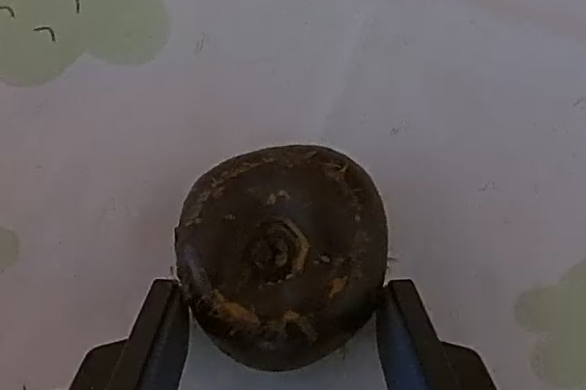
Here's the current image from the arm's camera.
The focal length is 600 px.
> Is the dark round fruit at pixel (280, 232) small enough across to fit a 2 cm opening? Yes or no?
no
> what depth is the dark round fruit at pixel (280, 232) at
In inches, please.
4 in
